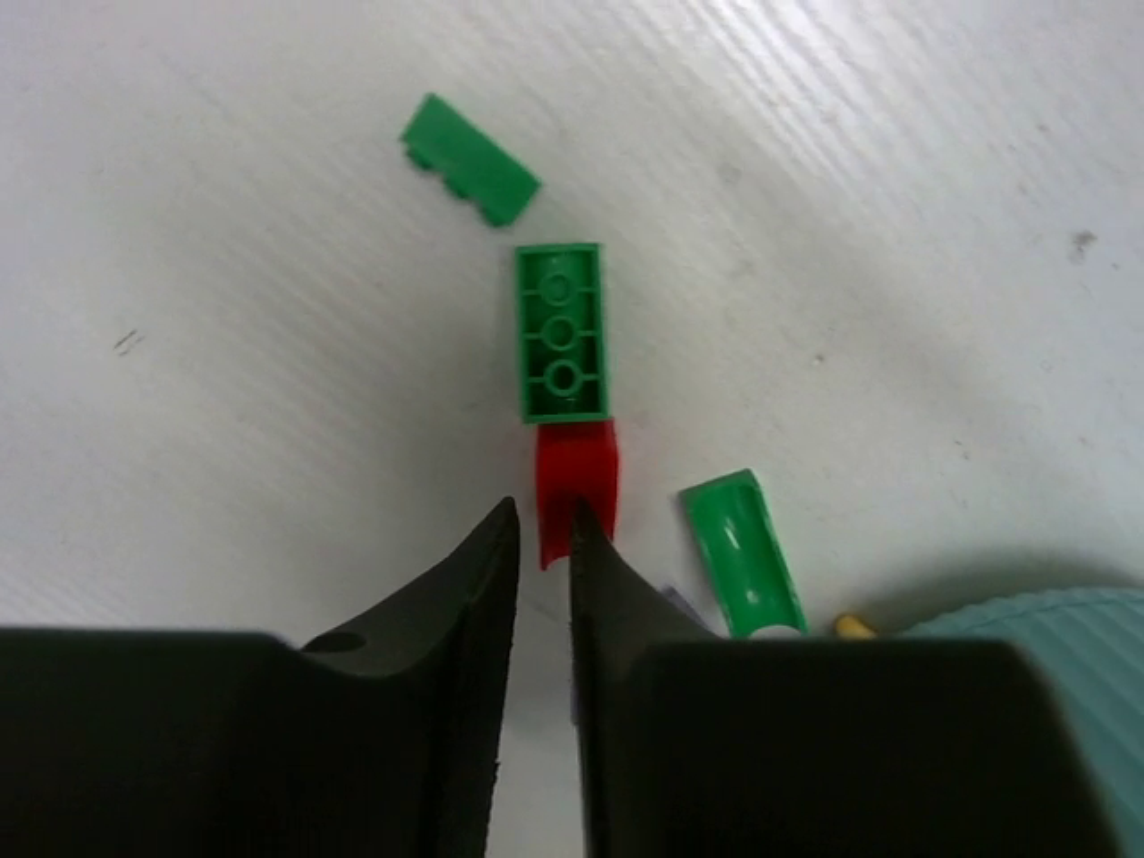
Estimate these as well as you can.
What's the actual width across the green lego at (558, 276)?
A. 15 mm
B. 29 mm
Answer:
A
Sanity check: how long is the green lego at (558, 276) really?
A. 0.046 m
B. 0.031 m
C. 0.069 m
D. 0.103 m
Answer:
B
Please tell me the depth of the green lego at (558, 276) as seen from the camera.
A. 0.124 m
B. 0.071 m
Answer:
A
